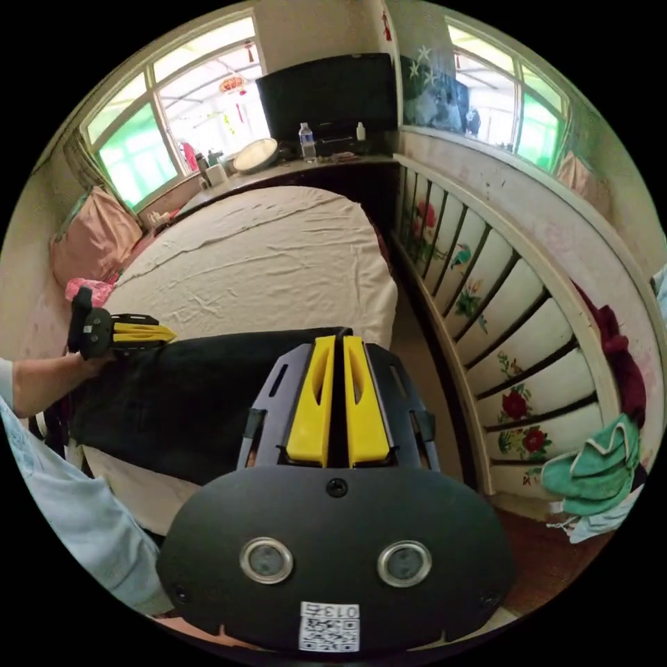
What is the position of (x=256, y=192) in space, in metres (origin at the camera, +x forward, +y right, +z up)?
(0.794, -0.410, 0.762)

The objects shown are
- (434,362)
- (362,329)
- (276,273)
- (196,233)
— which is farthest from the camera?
(434,362)

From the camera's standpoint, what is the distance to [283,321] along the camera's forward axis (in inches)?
14.15

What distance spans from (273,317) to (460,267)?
28.03 inches

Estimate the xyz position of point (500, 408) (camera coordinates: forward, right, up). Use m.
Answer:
(0.497, 0.565, -0.238)

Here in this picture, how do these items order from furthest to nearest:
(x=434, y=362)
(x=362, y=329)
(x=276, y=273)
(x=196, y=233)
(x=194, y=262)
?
(x=434, y=362) → (x=196, y=233) → (x=194, y=262) → (x=276, y=273) → (x=362, y=329)

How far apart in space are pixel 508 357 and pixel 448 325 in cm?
39.0

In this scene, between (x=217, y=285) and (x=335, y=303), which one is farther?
(x=217, y=285)

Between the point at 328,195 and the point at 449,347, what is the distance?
2.740 ft

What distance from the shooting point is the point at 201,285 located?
45.7 centimetres

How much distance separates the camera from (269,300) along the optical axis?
15.29 inches

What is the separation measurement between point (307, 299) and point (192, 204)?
1306 mm

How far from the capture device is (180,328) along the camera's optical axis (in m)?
0.39

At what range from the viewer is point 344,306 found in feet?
1.18

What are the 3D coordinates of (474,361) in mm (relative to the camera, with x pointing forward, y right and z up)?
(651, 550, -88)

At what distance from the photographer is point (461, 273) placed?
2.106 ft

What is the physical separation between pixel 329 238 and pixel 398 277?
1.09 metres

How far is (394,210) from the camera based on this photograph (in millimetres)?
1127

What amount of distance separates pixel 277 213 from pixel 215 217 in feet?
1.29

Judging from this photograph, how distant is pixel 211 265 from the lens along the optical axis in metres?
0.49

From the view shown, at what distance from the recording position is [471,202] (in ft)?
1.48

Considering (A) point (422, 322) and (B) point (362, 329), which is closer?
(B) point (362, 329)
